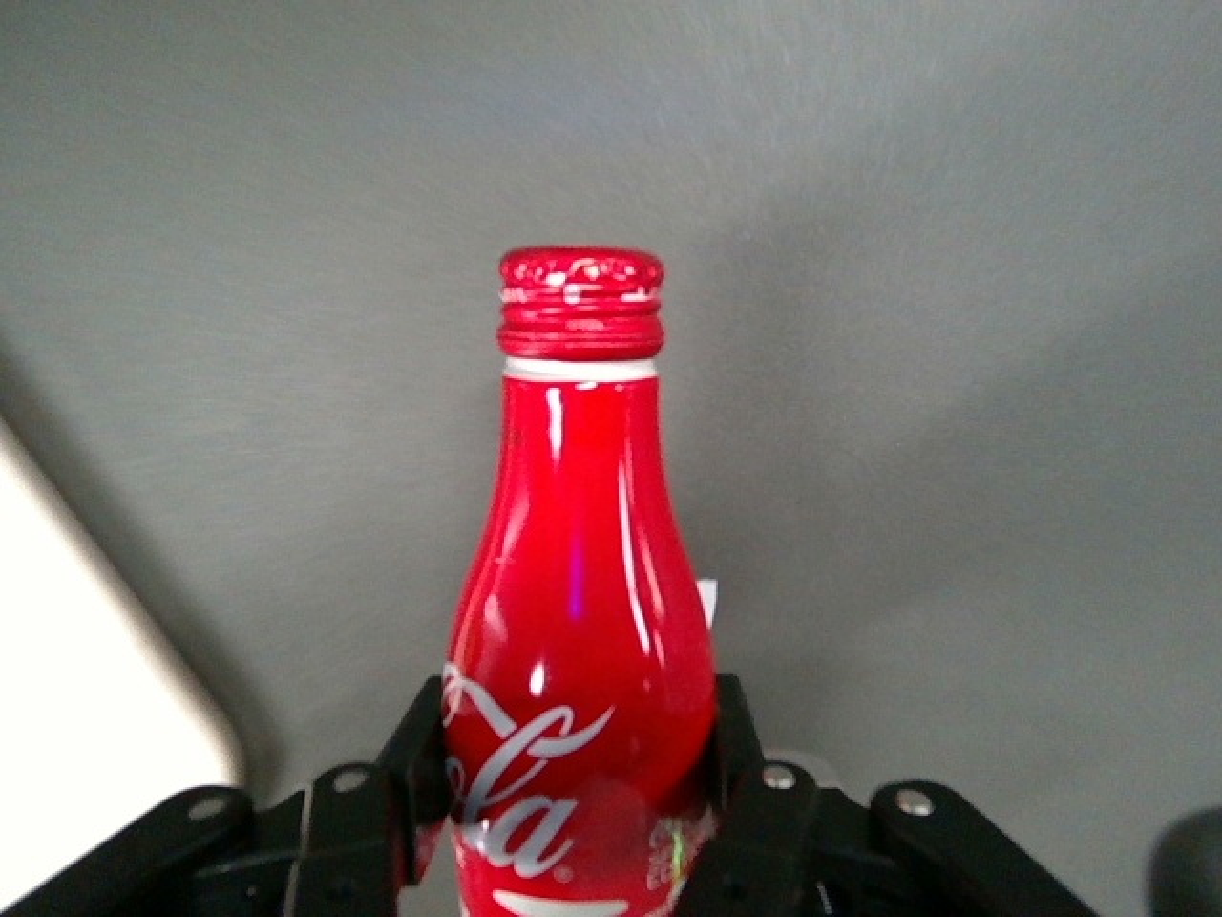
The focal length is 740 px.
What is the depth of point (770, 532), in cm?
19.8
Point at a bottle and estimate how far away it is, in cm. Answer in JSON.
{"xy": [579, 667], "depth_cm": 11.9}
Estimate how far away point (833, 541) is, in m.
0.198
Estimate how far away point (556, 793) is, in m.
0.121
